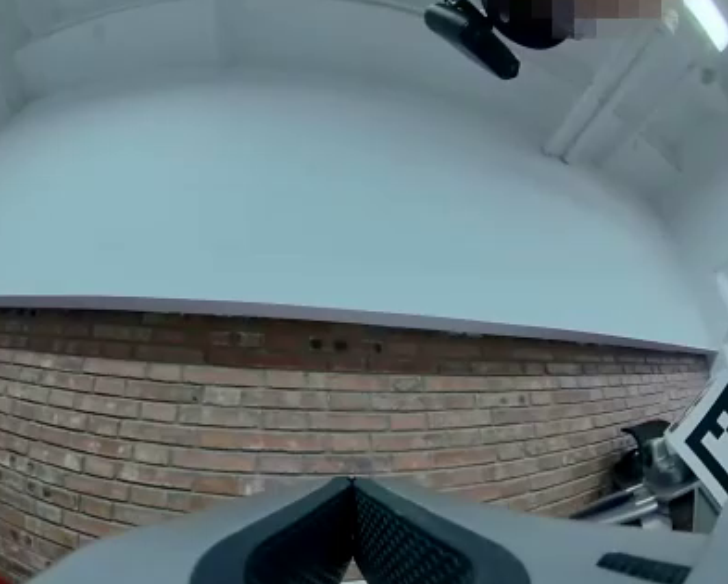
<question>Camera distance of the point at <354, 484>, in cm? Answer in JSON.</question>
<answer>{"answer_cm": 9.0}</answer>
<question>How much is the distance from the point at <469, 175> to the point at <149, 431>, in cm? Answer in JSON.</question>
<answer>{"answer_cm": 165.5}</answer>
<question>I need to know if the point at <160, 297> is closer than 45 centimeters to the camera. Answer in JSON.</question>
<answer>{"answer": false}</answer>
